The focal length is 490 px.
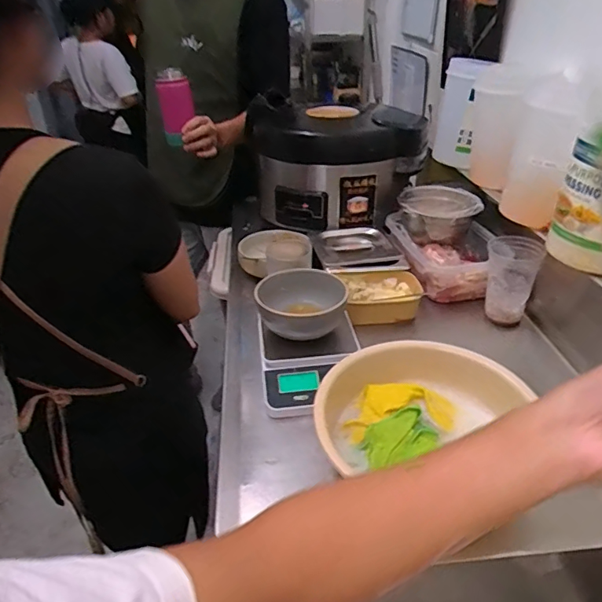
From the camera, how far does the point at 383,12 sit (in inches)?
87.70

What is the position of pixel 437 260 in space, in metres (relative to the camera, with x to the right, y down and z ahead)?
(0.275, -0.082, 0.987)

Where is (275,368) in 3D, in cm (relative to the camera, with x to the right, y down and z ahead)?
(-3.9, 10.4, 74.5)

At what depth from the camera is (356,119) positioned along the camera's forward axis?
1.249m

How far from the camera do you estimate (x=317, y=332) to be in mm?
773

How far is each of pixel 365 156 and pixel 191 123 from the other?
0.418 metres

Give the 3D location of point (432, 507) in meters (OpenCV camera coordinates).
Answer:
(0.080, 0.125, 0.296)

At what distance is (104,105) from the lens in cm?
256.4

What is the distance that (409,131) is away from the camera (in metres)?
1.136

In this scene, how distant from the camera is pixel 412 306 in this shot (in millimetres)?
925

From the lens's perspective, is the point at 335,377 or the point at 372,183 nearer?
the point at 335,377

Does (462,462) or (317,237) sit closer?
(462,462)

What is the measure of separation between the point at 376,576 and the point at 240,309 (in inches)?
28.74

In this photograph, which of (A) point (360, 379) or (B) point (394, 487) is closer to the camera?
(B) point (394, 487)

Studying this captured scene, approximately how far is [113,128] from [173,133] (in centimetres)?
175.1

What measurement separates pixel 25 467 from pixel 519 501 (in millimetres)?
1963

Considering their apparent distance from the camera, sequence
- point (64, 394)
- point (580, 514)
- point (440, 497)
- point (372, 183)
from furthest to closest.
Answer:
point (372, 183) > point (64, 394) > point (580, 514) > point (440, 497)

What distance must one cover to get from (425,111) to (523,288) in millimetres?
1072

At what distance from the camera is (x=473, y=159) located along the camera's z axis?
112.7 cm

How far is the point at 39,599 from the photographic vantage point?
0.212 metres

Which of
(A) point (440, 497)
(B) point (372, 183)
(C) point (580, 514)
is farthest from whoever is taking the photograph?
(B) point (372, 183)

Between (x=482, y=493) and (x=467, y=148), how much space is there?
3.343 feet

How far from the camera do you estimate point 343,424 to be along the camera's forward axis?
0.647 metres
